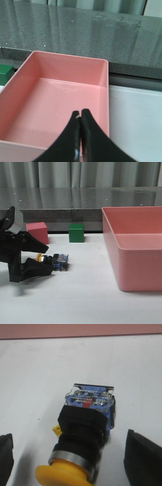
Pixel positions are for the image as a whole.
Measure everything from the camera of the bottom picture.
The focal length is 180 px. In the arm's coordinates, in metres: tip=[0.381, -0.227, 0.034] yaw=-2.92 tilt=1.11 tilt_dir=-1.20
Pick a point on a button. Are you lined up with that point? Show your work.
Button: at (79, 445)
Where the gripper would land if lowered vertically: (67, 456)
Gap right in the picture ≈ 0.010 m
Gap up in the picture ≈ 0.000 m
Picture right, in the arm's axes = (cos(yaw), sin(yaw)) = (cos(-2.92), sin(-2.92)) = (-0.976, -0.220)
Picture up, in the arm's axes = (-sin(yaw), cos(yaw)) = (0.220, -0.976)
Move = gap right × picture right + gap up × picture up = 0.010 × (-0.976, -0.220) + 0.000 × (0.220, -0.976) = (-0.010, -0.002) m
New position = tip + move = (0.381, -0.227) + (-0.010, -0.002) = (0.371, -0.229) m
Distance to move = √((-0.010)² + (-0.002)²) = 0.010 m
Lined up (within 0.02 m)? 0.010 < 0.02, so yes
